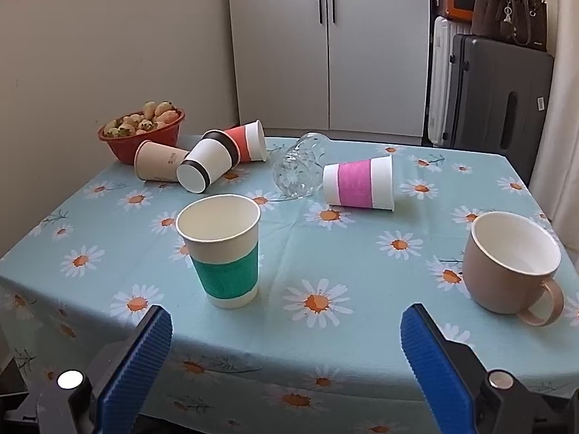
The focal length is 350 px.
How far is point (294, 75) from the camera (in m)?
1.679
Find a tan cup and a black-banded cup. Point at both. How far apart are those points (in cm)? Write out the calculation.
Tan cup: pixel (157, 162), depth ≈ 53.0 cm
Black-banded cup: pixel (205, 165), depth ≈ 50.2 cm
Difference across the image ≈ 8.9 cm
Depth difference = 53.0 − 50.2 = 2.8 cm
Straight-line distance = √(difference across the image² + depth difference²) = √(8.9² + 2.8²) = 9.3 cm
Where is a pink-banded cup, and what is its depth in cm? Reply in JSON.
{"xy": [359, 183], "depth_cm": 42.6}
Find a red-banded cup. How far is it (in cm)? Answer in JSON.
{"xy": [248, 140], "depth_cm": 56.4}
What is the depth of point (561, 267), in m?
0.325
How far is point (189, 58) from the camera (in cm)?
134.6
